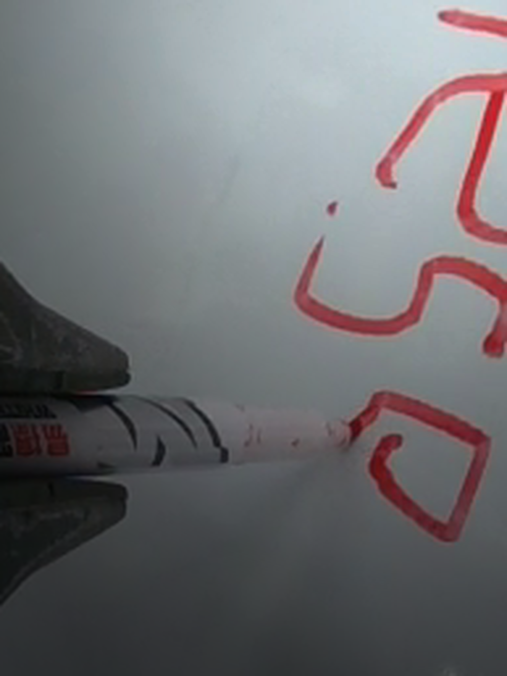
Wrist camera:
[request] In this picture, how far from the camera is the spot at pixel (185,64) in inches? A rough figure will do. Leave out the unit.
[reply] 10
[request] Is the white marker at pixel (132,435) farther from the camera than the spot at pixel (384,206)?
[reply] No
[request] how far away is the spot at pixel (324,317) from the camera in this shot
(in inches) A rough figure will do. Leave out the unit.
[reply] 8
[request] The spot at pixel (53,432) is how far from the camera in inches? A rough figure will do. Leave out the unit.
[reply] 5
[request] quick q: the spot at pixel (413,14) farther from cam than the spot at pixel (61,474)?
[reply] Yes
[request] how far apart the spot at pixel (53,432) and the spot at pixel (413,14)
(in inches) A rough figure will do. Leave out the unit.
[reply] 5
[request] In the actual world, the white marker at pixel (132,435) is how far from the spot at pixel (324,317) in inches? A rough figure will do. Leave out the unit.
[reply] 3
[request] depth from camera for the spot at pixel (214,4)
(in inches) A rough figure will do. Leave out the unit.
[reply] 10
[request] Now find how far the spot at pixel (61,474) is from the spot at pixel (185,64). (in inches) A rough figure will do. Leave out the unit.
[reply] 6
